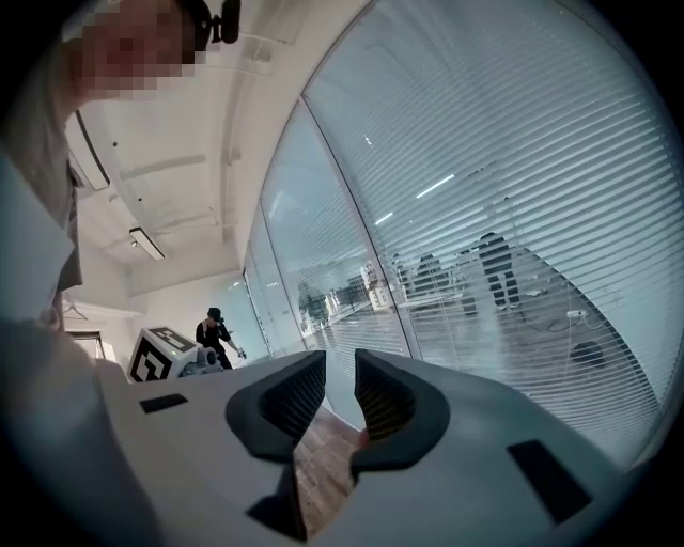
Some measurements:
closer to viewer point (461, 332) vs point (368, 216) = Point (461, 332).
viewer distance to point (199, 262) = 3.67 meters.
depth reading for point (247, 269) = 3.24 meters.
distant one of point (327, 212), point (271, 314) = Point (271, 314).
